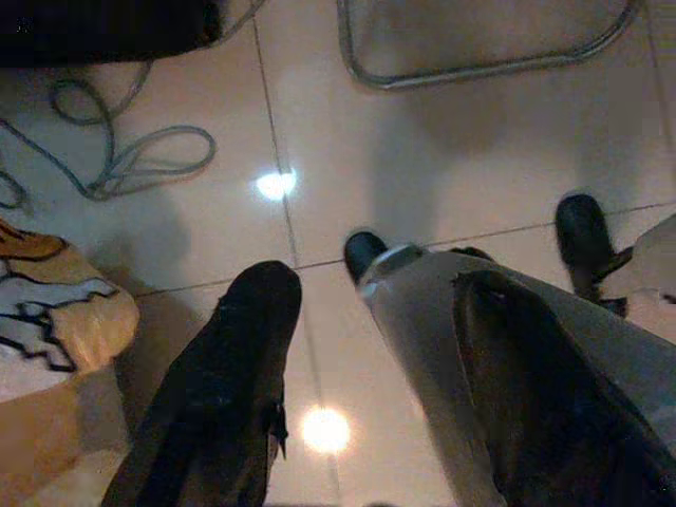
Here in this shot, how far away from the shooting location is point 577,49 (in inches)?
23.69

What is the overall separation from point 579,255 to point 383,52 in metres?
0.403

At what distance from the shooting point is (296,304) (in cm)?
9.6

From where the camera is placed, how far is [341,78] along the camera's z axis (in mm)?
616

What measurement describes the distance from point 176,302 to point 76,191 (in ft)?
0.745

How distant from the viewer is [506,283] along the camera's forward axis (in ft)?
0.264

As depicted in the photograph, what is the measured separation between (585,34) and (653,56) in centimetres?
10.3

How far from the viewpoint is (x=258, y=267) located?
9.7cm

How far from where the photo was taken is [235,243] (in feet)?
2.131

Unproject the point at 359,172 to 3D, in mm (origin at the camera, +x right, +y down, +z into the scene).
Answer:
(27, -118, 636)

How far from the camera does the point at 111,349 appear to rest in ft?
1.446

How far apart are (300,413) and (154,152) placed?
0.452m

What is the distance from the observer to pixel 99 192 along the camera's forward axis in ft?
2.149

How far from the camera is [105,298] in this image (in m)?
0.447

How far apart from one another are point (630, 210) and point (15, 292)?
0.764m

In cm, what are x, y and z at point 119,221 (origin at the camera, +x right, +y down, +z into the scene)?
(-33.6, -4.7, 64.9)

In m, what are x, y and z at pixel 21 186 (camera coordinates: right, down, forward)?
(-0.491, -0.101, 0.657)

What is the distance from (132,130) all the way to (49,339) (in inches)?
14.44
